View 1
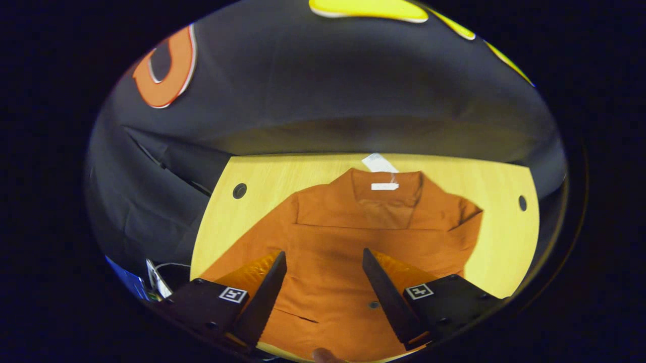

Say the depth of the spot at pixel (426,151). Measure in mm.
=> 336 mm
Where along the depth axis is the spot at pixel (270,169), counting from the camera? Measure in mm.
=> 463 mm
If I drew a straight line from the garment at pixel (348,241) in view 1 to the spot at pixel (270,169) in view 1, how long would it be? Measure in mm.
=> 322 mm
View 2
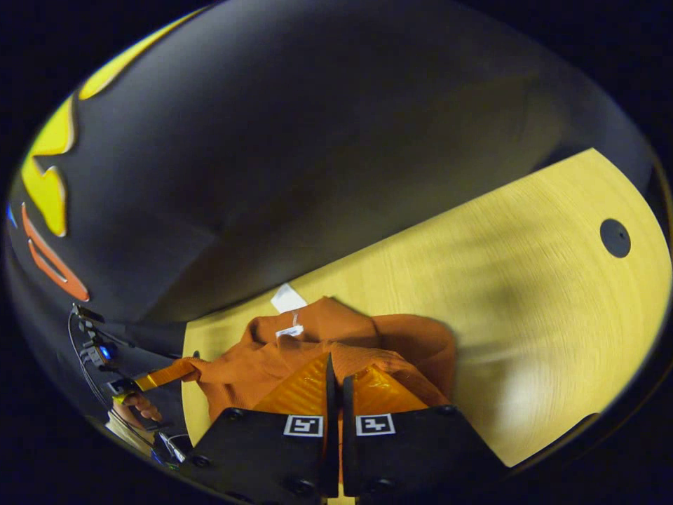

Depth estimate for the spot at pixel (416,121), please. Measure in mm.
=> 133 mm
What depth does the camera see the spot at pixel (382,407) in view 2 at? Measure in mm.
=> 74 mm
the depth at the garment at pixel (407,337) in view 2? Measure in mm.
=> 210 mm
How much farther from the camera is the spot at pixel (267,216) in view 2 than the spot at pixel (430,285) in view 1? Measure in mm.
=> 137 mm
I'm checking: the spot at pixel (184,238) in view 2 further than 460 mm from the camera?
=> no
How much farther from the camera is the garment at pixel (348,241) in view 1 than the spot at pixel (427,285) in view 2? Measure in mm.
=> 45 mm
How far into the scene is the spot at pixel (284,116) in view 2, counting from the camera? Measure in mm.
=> 111 mm
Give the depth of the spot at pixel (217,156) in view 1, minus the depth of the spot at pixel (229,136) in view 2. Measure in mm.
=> 390 mm
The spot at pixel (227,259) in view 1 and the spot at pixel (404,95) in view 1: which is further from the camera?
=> the spot at pixel (227,259) in view 1
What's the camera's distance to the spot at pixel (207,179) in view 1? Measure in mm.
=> 586 mm
